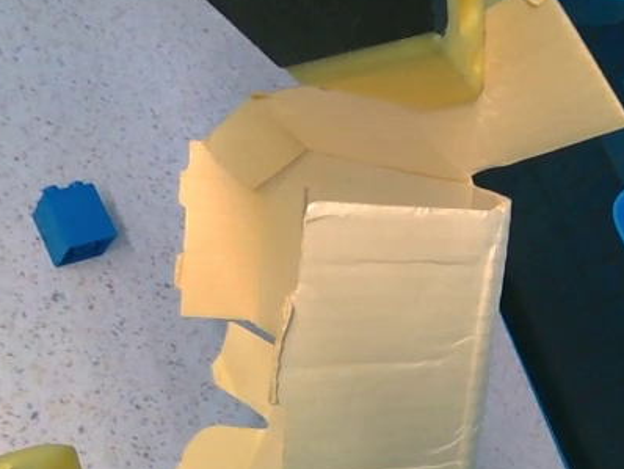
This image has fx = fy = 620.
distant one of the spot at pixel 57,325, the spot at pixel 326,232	the spot at pixel 57,325
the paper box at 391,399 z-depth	4 in
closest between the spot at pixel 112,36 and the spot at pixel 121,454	the spot at pixel 121,454
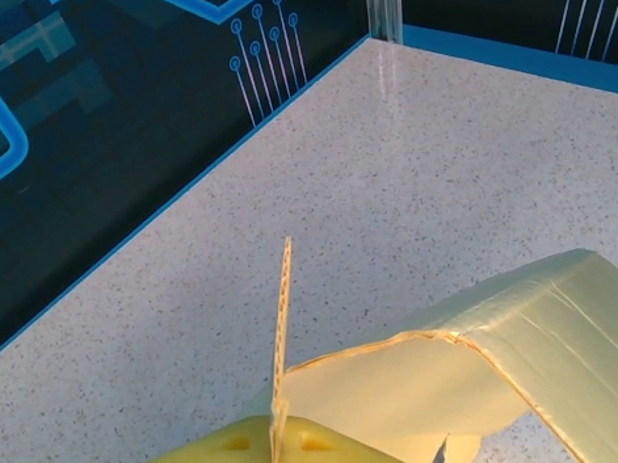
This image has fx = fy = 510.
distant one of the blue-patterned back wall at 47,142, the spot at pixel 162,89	the spot at pixel 162,89
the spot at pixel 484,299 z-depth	4 in
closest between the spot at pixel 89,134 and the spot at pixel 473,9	the spot at pixel 89,134
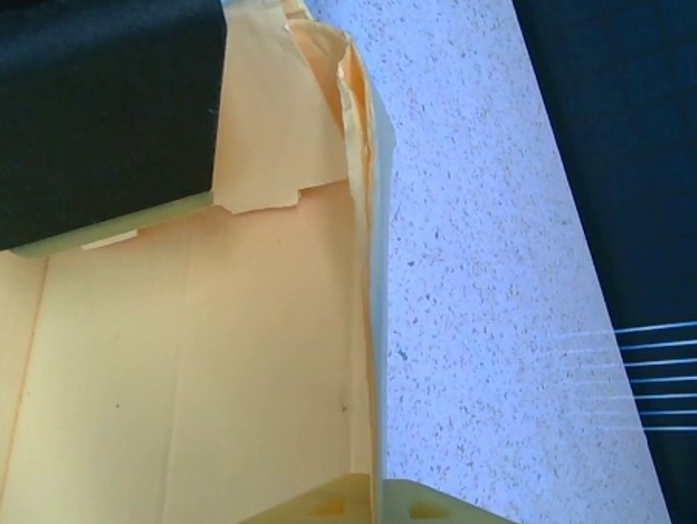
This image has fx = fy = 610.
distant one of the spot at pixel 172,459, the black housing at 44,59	the spot at pixel 172,459
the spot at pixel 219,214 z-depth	7 in
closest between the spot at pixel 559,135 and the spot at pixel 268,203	the spot at pixel 268,203
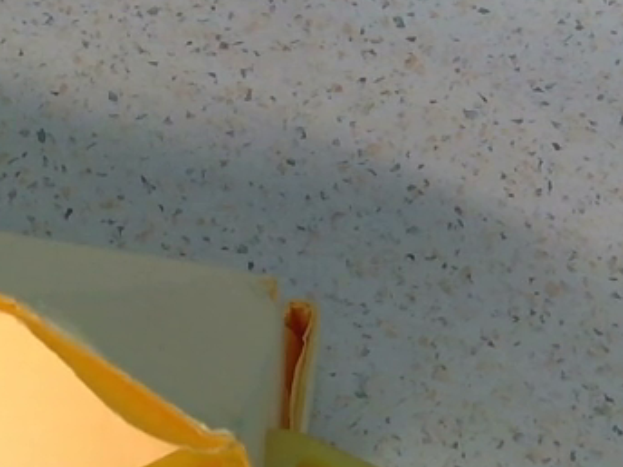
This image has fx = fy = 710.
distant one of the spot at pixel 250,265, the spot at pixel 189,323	the spot at pixel 250,265
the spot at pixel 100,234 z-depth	8 in
